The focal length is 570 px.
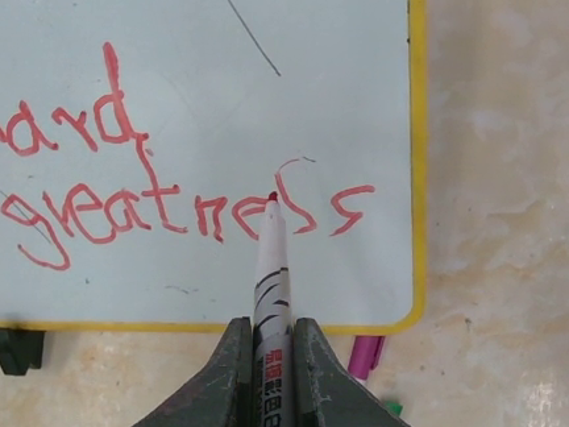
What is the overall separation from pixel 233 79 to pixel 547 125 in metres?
0.18

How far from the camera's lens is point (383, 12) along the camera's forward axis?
189 millimetres

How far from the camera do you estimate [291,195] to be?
9.19 inches

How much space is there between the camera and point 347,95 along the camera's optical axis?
20.6cm

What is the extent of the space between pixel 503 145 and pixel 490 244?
2.13 inches

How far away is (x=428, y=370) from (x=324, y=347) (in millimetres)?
183

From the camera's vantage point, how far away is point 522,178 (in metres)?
0.30

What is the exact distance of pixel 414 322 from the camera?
259 mm

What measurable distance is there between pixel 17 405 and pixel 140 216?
0.16 metres

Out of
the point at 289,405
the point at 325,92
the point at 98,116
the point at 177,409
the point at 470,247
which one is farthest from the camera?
the point at 470,247

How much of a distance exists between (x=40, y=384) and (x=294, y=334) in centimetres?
25.0

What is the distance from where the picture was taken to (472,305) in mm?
284

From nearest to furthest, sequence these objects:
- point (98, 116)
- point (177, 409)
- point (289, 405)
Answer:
1. point (177, 409)
2. point (289, 405)
3. point (98, 116)

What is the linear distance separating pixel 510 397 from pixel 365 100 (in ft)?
0.54

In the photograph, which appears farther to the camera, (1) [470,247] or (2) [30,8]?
(1) [470,247]

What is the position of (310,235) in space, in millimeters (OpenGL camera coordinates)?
(11, -10, -242)

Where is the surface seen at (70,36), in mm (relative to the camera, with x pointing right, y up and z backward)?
(-78, 64, -213)

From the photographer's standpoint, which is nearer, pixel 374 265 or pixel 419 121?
pixel 419 121

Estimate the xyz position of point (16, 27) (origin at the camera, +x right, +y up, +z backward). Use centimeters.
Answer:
(-9.8, 6.8, -21.5)

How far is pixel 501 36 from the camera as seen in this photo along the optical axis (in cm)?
31.9

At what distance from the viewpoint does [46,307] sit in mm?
293

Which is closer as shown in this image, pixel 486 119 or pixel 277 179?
pixel 277 179

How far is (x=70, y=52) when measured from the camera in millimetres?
216
